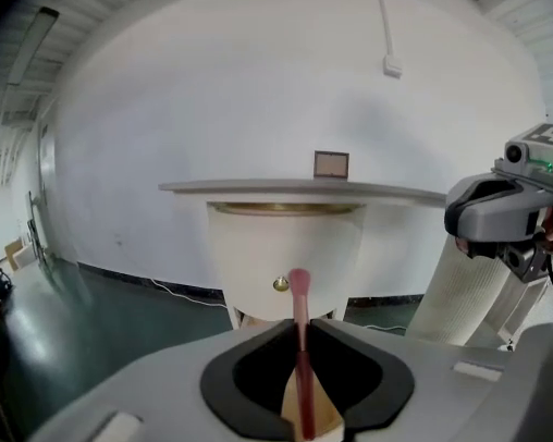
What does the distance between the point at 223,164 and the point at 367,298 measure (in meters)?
1.153

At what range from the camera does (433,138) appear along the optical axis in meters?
0.584

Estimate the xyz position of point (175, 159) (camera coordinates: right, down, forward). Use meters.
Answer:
(-0.557, -0.344, 0.840)

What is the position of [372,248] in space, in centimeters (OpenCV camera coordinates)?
(53.0, 14.7, 79.7)

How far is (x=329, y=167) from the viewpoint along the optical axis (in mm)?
716

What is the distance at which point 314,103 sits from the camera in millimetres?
667

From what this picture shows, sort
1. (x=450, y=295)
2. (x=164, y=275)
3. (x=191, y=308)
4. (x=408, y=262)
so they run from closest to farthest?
(x=450, y=295)
(x=408, y=262)
(x=191, y=308)
(x=164, y=275)

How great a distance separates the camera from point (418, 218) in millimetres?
708

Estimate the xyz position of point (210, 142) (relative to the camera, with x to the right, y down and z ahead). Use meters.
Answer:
(-0.335, -0.398, 0.787)

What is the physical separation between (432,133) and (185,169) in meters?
1.314

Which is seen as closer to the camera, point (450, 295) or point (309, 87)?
point (450, 295)

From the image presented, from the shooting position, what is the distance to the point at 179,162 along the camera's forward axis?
2.762ft

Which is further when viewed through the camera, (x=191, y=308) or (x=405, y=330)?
(x=191, y=308)

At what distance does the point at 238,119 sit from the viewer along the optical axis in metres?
0.738

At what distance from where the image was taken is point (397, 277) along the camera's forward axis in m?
0.813

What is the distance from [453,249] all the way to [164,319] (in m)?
1.549

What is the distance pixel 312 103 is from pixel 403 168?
1.751 feet

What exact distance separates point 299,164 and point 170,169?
716 millimetres

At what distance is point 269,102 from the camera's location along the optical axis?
69.8 cm

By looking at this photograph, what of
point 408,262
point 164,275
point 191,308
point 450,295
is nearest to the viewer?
point 450,295

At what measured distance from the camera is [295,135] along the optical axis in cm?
71.9

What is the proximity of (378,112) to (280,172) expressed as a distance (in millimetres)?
555

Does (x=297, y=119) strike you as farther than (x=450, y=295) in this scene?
Yes
